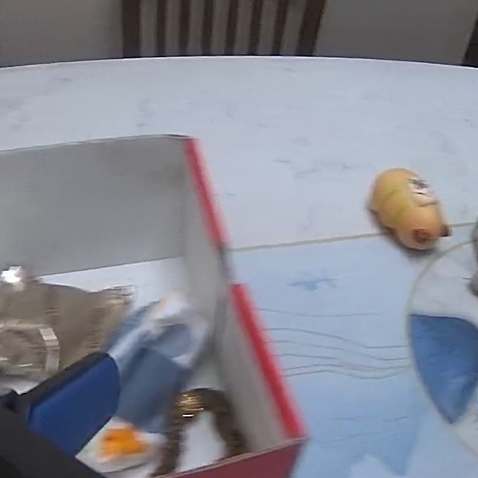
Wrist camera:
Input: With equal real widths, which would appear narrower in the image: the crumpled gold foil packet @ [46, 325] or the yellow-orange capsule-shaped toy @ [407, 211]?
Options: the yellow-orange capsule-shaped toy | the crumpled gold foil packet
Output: the yellow-orange capsule-shaped toy
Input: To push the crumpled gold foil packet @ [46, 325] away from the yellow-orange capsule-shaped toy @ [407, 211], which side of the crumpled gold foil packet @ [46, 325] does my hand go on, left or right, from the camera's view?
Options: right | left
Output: right
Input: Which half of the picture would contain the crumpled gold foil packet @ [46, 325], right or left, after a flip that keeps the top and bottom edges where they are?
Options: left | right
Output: right
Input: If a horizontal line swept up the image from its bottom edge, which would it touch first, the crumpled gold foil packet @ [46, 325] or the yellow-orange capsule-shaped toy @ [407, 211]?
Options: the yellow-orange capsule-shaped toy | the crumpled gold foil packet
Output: the crumpled gold foil packet
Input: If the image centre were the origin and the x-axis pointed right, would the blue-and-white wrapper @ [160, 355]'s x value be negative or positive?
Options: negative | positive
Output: negative
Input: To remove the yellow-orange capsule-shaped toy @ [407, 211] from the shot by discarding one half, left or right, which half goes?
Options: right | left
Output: right
